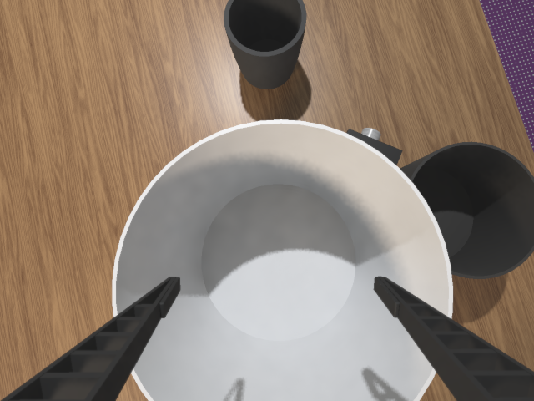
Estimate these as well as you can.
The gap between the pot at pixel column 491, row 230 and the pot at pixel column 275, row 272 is 1.0cm.
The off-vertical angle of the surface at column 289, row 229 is 90°.
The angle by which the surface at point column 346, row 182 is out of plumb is 8°.
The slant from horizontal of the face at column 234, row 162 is 83°.
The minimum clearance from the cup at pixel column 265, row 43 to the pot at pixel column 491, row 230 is 16.4cm.
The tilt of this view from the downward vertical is 6°.
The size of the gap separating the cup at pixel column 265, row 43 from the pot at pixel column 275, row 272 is 9.5cm.
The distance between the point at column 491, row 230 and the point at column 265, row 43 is 33.7cm.
